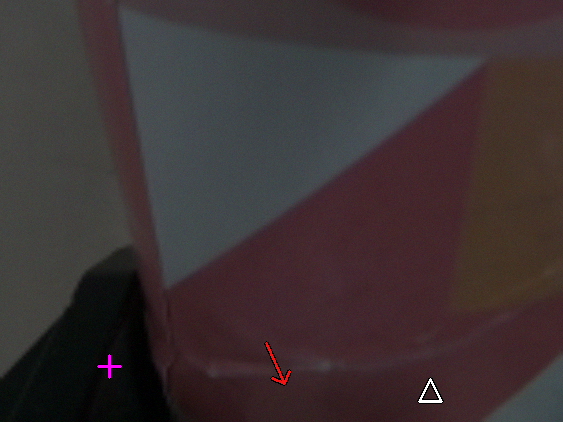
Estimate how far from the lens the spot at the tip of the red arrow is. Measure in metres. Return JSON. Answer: {"result_m": 0.058}
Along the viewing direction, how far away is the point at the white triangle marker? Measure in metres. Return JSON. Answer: {"result_m": 0.056}
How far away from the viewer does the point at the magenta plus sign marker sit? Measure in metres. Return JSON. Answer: {"result_m": 0.064}
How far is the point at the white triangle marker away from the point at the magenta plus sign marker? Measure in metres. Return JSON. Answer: {"result_m": 0.032}
